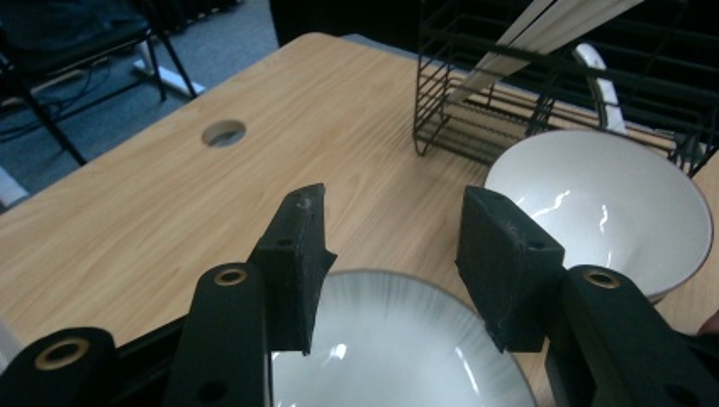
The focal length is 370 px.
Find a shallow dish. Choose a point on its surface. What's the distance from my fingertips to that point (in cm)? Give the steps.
Where the fingertips would meet: pixel (390, 228), depth ≈ 11.4 cm
Shallow dish: pixel (614, 202), depth ≈ 23.3 cm
Ahead = object depth − fingertip depth = 23.3 − 11.4 = 11.9 cm
Right of the fingertips ≈ 15.3 cm
Down from the fingertips ≈ -0.9 cm
Total distance = √(ahead² + right² + down²) = √(11.9² + 15.3² + (-0.9)²) = 19.4 cm
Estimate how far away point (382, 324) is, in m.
0.240
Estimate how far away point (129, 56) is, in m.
1.858
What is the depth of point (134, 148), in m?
0.400
